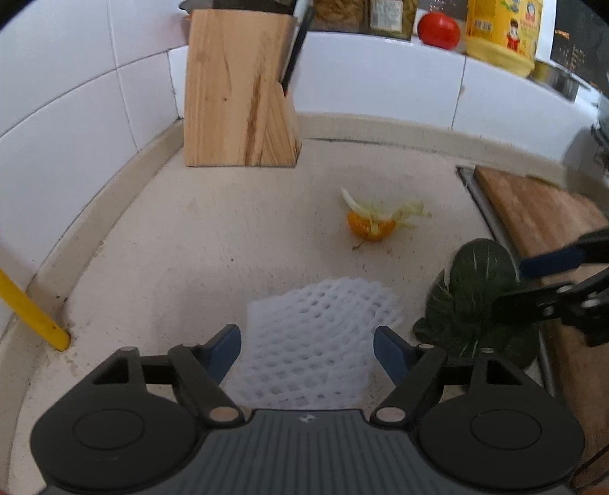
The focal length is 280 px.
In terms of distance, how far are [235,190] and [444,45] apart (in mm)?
373

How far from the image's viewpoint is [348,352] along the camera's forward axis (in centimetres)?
18.5

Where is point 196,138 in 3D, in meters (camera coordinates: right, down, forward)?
(-0.140, -0.159, 0.317)

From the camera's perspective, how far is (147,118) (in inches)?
12.57

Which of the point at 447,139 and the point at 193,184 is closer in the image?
the point at 193,184

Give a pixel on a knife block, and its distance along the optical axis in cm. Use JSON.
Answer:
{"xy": [240, 91], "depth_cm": 27.2}

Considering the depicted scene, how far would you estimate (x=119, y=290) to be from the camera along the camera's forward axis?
21.6 centimetres

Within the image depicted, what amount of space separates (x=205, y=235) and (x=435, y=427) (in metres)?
0.255

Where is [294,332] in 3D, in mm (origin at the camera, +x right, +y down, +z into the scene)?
(-8, 49, 195)

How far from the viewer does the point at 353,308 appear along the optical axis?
208 millimetres

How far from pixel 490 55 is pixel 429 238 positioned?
0.317 metres

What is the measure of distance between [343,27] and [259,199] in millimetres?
290

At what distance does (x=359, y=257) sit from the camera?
0.796ft

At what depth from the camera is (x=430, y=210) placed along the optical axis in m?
0.289

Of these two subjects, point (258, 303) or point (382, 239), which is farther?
point (382, 239)

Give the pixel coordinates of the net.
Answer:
[312,343]

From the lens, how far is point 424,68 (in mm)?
309

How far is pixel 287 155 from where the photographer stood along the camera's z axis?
0.332m

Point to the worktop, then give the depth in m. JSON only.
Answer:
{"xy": [190, 236], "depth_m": 0.261}

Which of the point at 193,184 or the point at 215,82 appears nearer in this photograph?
the point at 215,82
